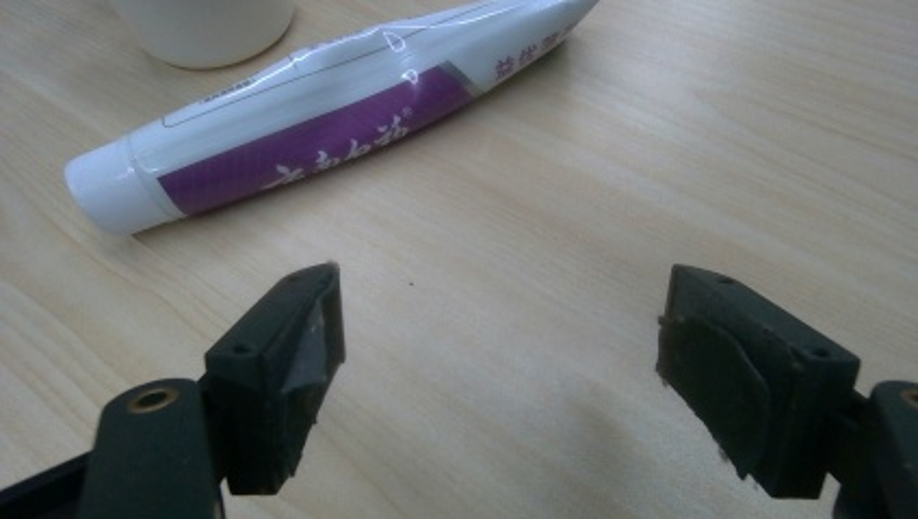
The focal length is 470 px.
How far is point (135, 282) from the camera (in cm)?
15.4
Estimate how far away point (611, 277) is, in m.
0.15
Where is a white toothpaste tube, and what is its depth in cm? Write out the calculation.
Position in the image: (364, 87)
Endpoints: (315, 47), (356, 156)
Size in the image = √((356 - 315)² + (156 - 47)²) = 116 px
Real size ≈ 3.7 cm
Depth = focal length · real size / size in the image = 470 · 3.7 / 116 = 15.0 cm
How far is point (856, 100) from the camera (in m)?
0.19
